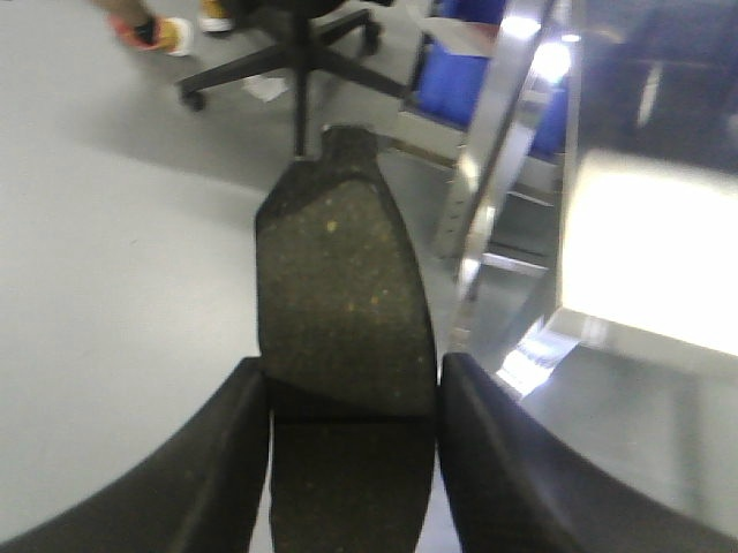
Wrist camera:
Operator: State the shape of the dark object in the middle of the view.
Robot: Elongated with a rounded, narrower top
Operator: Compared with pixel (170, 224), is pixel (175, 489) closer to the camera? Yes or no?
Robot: Yes.
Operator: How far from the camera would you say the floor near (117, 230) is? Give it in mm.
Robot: 1321 mm.
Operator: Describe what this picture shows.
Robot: A dark, elongated object stands out between two black gripper fingers above a grey floor, with a wheeled chair base, a metal post and blue and white items blurred in the background.
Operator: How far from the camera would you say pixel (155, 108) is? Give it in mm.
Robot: 1525 mm.
